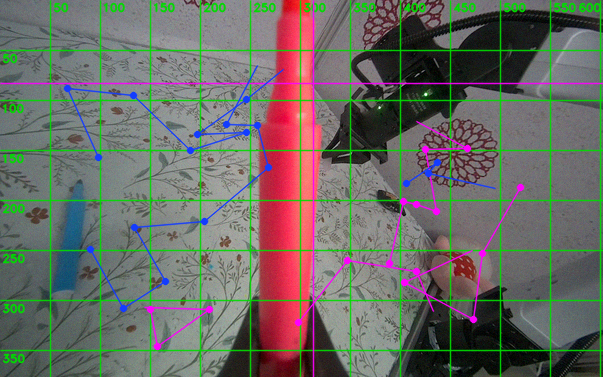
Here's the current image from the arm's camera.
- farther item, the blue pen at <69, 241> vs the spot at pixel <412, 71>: the spot at pixel <412, 71>
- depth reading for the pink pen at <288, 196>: 54 mm
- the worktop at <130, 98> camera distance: 354 mm
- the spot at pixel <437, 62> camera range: 255 mm
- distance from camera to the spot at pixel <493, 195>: 527 mm
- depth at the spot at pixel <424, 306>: 437 mm
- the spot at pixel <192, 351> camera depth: 223 mm
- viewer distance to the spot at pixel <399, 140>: 652 mm
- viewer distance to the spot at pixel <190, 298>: 247 mm
